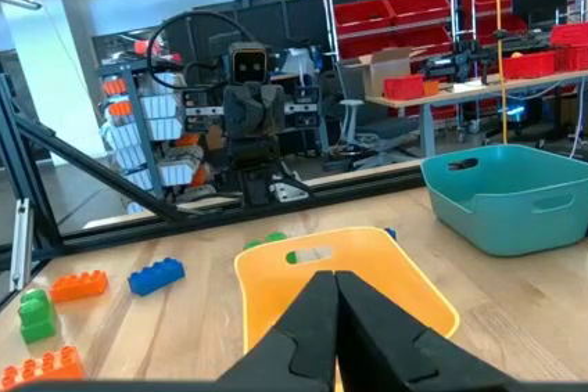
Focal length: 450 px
A person facing the same way as the camera: which side of the orange block @ (57, 366) is the blue block @ (165, 272) on for them, left or right?
[A] left
[B] right
B
Name the side of the blue block @ (165, 272) where the green block @ (35, 308) isn't, right or left.
[A] left
[B] right
B
